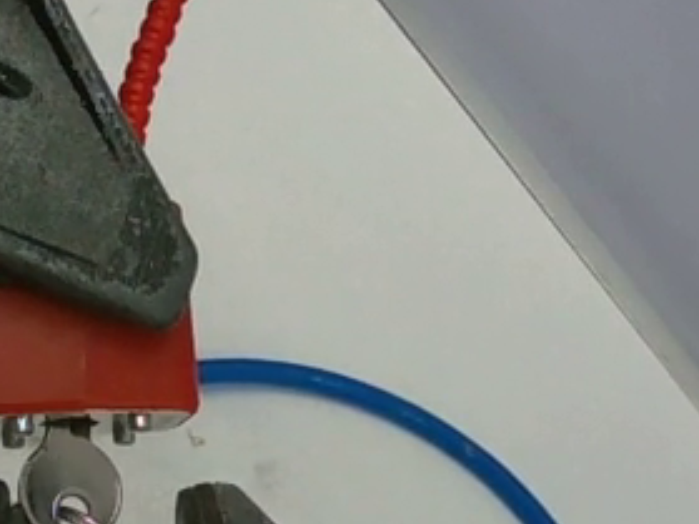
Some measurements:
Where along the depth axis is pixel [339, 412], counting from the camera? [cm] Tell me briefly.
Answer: 55.7 centimetres.
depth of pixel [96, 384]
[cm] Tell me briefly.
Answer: Approximately 14.0 centimetres.
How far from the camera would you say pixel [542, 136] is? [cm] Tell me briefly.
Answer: 72.5 centimetres.
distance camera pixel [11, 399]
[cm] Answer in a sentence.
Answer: That's 13.5 centimetres.
